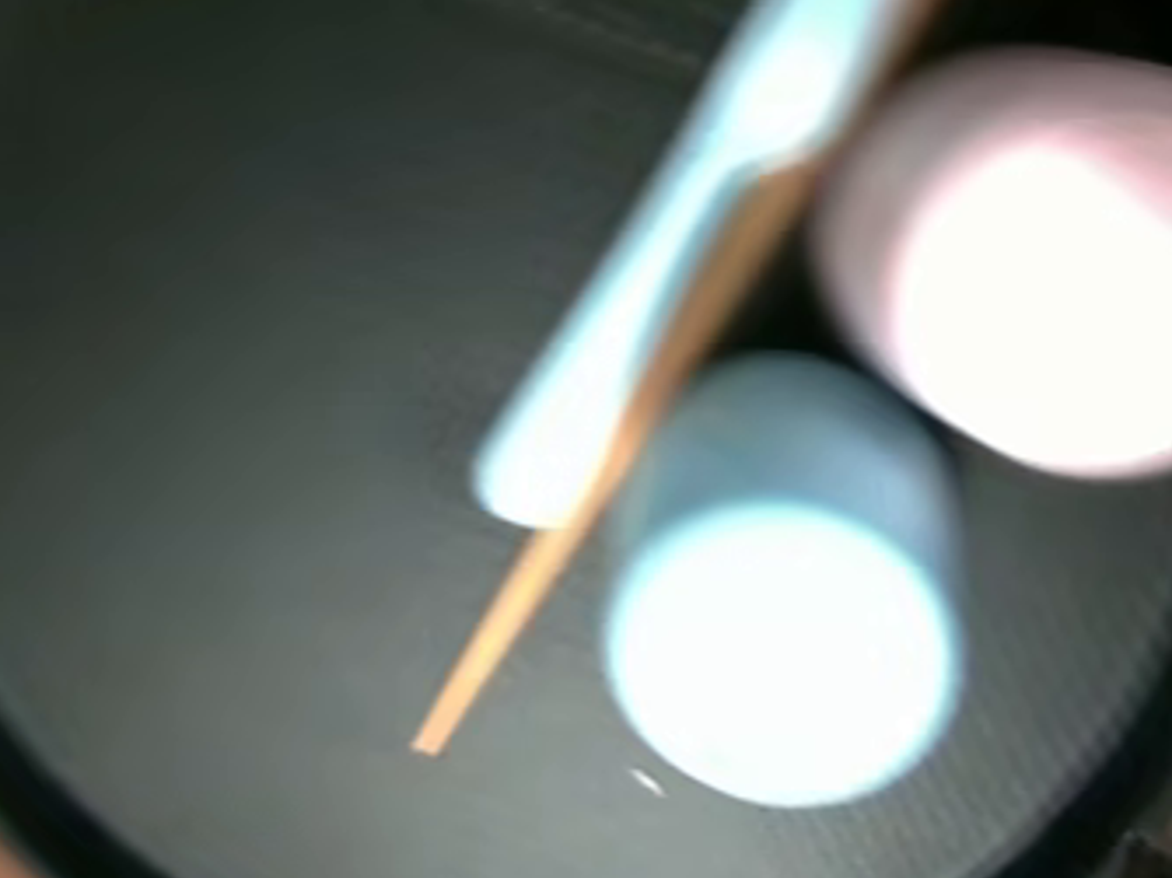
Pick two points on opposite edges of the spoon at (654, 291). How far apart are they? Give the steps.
True size ≈ 3.0 cm
Opposite edges: (602, 258), (714, 330)
Size in pixels = sqrt((714 - 602)^2 + (330 - 258)^2) = 133 px
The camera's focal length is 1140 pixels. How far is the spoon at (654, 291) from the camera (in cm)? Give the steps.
Depth = focal length * true size / size in pixels = 1140 * 3.0 / 133 = 25.7 cm
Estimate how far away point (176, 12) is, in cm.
26.3
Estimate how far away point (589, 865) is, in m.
0.304
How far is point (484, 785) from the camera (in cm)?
30.3
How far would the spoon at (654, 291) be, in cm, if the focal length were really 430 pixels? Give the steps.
Depth = focal length * true size / size in pixels = 430 * 3.0 / 133 = 9.7 cm
